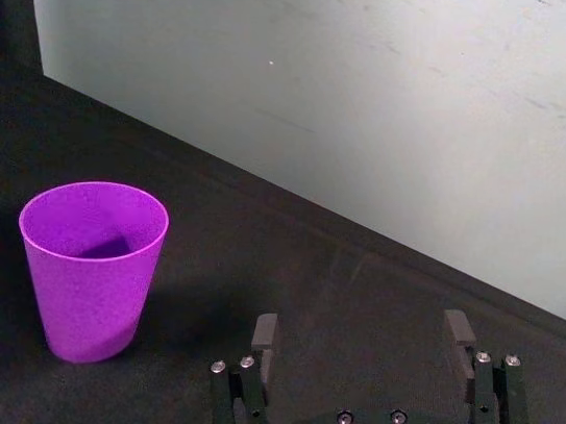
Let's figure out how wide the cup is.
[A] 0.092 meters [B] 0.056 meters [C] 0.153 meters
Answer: B
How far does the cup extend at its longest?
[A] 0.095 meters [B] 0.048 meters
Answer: A
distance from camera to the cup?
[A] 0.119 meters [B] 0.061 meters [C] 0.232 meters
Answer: C
